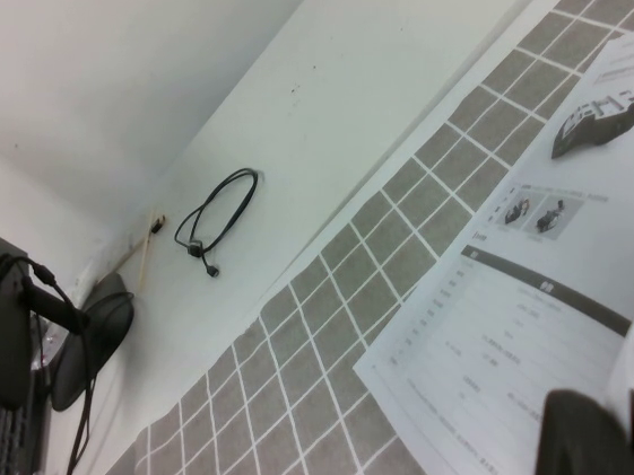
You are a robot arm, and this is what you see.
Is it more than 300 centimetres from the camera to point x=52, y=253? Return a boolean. false
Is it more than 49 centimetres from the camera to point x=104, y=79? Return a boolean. true
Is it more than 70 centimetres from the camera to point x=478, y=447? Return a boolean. false
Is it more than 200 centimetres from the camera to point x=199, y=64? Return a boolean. false
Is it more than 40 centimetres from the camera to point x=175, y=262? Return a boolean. true
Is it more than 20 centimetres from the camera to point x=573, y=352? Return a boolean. true
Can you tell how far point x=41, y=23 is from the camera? ~112.3 centimetres
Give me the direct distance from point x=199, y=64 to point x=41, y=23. ~25.8 centimetres
